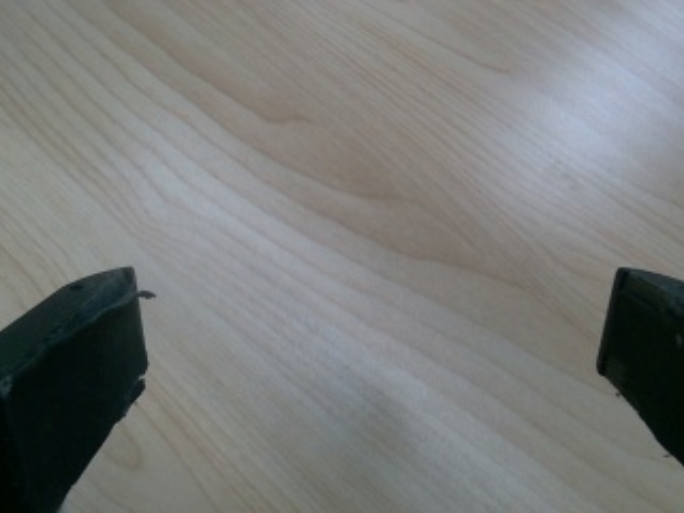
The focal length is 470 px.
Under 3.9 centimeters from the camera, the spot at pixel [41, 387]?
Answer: no
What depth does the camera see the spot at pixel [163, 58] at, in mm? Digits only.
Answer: 192
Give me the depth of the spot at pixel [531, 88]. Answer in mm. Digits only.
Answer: 226
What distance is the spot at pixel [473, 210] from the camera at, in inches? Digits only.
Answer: 7.5
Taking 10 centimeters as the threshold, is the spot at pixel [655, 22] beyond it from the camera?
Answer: yes
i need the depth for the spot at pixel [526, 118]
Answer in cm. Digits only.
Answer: 21.7
